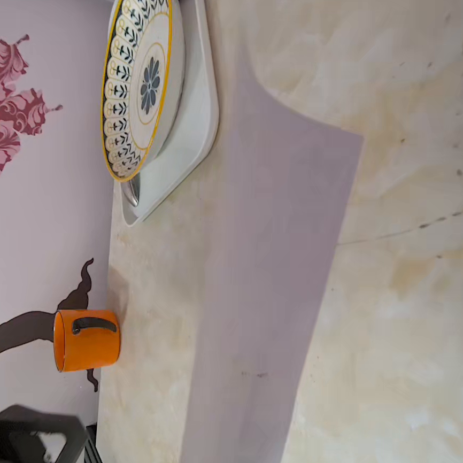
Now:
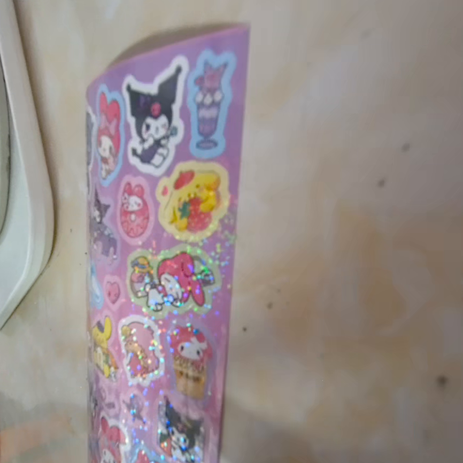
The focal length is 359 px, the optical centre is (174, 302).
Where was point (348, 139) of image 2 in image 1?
[378, 66]
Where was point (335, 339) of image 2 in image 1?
[365, 139]
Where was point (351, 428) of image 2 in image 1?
[367, 170]
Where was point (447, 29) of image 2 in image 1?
[410, 30]
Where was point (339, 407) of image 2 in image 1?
[364, 164]
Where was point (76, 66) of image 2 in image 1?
[251, 38]
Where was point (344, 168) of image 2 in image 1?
[376, 77]
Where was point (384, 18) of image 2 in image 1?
[394, 26]
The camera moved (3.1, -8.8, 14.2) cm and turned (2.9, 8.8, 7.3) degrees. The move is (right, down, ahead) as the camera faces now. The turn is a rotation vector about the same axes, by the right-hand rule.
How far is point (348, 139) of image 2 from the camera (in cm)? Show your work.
Match in image 1: (378, 66)
Lens distortion: small, but non-square pixels can throw off triangulation
Depth ≈ 6.2 cm
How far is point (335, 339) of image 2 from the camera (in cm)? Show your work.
Match in image 1: (365, 139)
Lens distortion: small, but non-square pixels can throw off triangulation
Depth ≈ 6.7 cm
